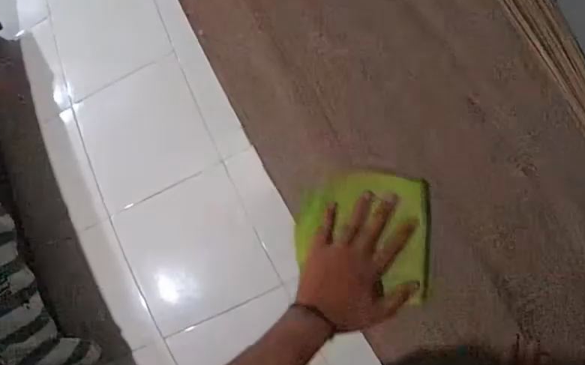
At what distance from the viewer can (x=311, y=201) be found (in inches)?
22.45

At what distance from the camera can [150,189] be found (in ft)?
4.58

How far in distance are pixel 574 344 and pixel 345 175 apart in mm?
405

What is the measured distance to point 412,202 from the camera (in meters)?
0.56

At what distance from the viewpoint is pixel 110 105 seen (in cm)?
145.1

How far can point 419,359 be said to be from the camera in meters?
0.54

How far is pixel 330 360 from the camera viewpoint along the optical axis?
127.7 centimetres

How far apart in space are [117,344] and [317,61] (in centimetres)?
111.4

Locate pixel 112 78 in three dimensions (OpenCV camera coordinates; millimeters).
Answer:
(-633, -343, 1486)

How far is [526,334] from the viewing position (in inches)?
20.93

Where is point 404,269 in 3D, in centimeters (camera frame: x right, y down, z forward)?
(13.6, 10.9, 55.1)

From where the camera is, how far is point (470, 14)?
0.60 m

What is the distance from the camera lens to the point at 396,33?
0.60m

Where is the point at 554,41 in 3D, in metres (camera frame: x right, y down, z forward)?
(0.391, -0.202, 0.583)
